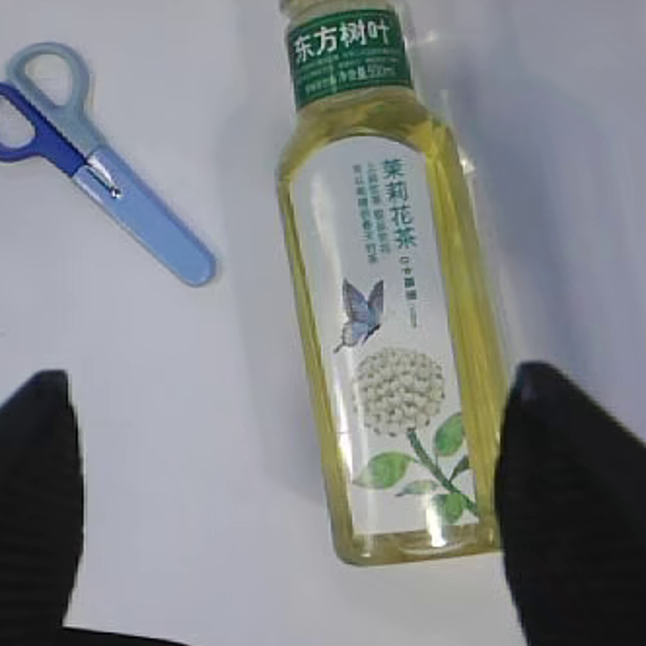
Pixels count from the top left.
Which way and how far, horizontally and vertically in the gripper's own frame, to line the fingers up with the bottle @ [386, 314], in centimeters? Shift 3.3 centimeters right and 7.8 centimeters down.
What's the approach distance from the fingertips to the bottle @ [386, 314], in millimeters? 145 millimeters along the approach axis.
